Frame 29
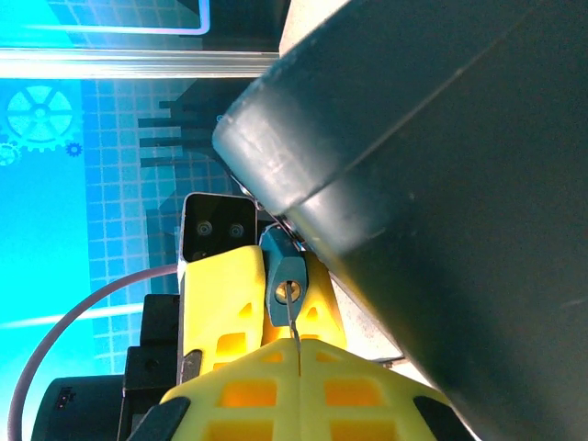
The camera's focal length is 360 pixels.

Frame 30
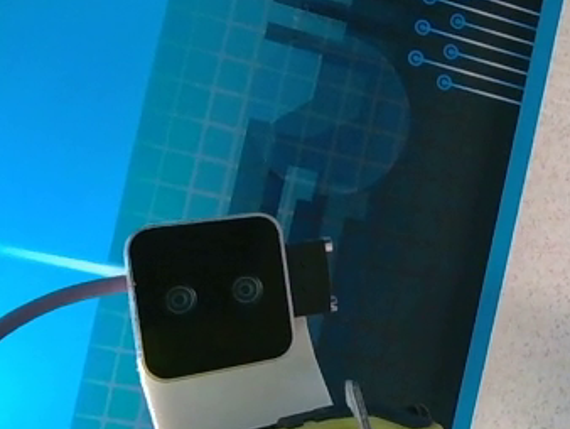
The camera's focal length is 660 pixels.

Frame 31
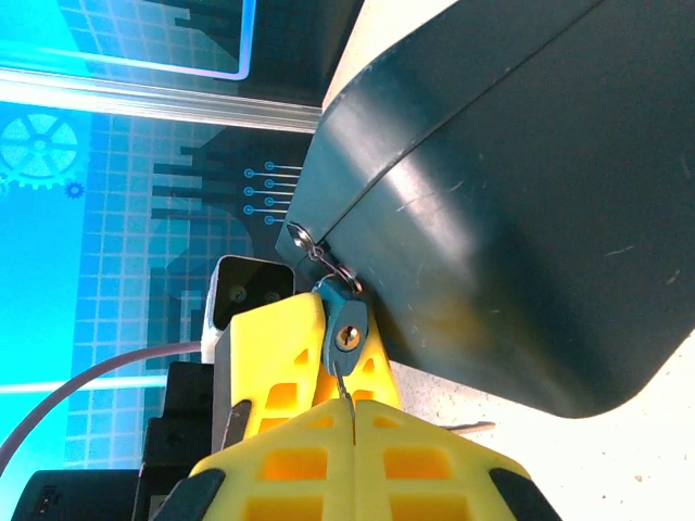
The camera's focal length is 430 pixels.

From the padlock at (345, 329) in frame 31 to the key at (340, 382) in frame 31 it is 1.6 cm.
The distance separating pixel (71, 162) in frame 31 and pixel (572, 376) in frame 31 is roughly 86.0 cm.
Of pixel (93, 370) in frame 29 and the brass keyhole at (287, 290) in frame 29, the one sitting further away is pixel (93, 370) in frame 29.
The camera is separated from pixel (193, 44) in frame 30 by 73.7 cm.
